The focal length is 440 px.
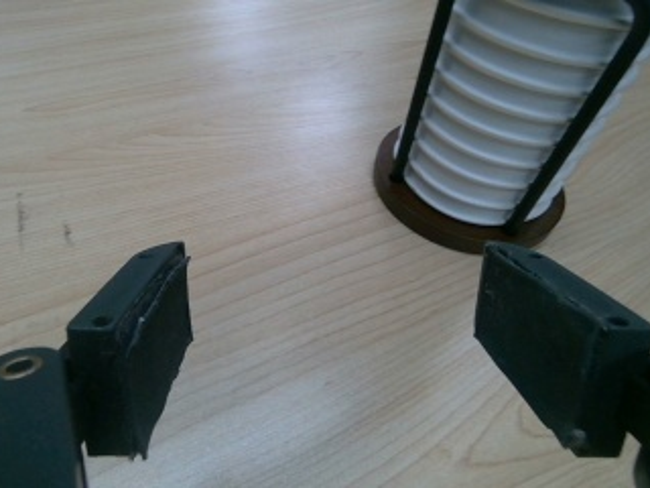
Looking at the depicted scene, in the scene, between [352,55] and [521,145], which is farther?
[352,55]

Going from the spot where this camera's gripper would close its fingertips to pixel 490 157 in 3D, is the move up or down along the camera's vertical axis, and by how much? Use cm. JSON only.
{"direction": "up", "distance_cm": 4.6}

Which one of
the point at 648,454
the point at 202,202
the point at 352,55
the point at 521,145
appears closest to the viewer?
the point at 648,454

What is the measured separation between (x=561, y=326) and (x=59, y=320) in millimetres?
185

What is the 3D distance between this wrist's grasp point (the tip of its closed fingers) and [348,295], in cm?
9.7

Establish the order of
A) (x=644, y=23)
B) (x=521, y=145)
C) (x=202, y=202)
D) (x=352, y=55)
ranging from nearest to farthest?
1. (x=644, y=23)
2. (x=521, y=145)
3. (x=202, y=202)
4. (x=352, y=55)

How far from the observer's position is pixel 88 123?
10.47 inches

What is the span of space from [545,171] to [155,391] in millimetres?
187

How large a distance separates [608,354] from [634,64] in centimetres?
15.7

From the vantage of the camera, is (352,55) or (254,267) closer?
(254,267)

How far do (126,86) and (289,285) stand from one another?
19.9cm

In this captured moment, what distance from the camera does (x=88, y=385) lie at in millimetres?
65

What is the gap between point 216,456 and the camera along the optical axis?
0.155m

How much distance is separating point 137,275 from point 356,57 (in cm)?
32.6

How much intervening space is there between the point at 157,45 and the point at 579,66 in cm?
29.8

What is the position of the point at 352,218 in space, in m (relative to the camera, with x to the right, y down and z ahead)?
(0.014, -0.014, 0.242)

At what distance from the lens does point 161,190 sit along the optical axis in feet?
0.778

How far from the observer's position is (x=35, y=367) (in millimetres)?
60

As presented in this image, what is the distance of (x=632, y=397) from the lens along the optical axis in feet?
0.237

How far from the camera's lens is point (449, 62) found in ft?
0.638

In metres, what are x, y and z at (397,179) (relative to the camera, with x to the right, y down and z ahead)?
(0.039, -0.035, 0.247)

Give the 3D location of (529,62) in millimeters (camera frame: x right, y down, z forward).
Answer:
(77, -69, 174)

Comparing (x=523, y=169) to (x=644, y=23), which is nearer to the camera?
(x=644, y=23)

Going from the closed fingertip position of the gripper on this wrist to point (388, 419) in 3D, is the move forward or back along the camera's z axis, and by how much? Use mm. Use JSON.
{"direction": "forward", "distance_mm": 60}

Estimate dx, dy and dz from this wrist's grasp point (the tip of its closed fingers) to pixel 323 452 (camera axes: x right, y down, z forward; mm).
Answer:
(0, 69, 48)

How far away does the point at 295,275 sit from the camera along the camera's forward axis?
21.2 cm

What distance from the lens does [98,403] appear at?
6.6 cm
